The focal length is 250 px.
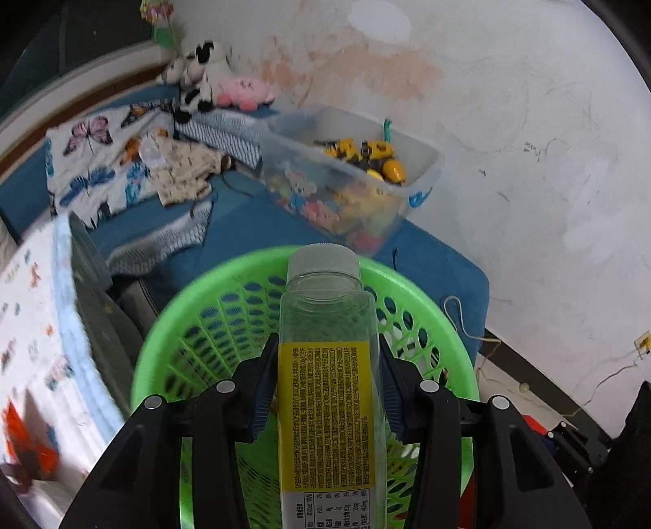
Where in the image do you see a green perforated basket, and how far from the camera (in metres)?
(183, 301), 0.165 metres

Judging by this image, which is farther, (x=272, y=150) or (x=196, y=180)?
(x=196, y=180)

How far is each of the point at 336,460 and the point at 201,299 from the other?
152 millimetres

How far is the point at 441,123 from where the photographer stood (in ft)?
1.699

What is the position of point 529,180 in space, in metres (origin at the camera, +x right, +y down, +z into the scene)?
(0.529, -0.248, 0.449)

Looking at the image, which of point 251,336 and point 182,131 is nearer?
point 251,336

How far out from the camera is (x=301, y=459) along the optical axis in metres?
0.072

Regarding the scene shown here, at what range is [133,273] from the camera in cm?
49.8

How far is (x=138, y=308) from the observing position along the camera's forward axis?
0.464 m

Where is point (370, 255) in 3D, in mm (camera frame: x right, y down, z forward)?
(116, -54, 626)

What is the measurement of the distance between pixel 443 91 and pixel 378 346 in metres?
0.677

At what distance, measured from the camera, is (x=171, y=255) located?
0.557 meters

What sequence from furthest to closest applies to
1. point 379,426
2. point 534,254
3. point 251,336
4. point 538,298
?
1. point 538,298
2. point 534,254
3. point 251,336
4. point 379,426

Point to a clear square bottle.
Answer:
(326, 407)

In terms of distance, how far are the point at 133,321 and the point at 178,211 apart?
0.361m

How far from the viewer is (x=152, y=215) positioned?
63.3cm

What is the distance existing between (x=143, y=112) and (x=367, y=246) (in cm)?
98.8

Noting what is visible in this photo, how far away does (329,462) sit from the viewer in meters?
0.071

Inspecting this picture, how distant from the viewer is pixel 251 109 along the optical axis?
2.421 feet
